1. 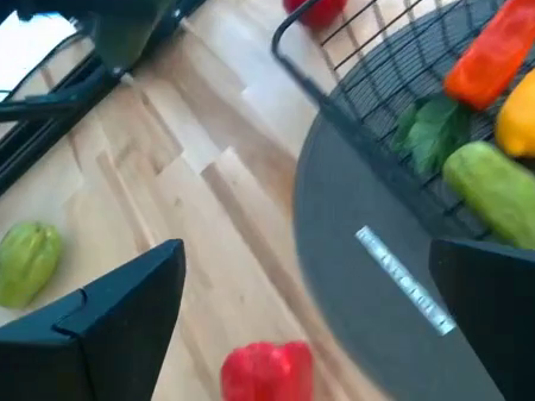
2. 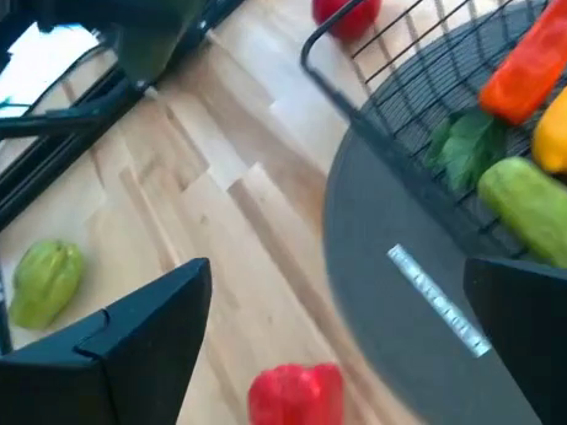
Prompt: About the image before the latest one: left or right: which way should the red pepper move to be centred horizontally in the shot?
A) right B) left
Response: B) left

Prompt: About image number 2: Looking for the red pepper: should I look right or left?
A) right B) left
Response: A) right

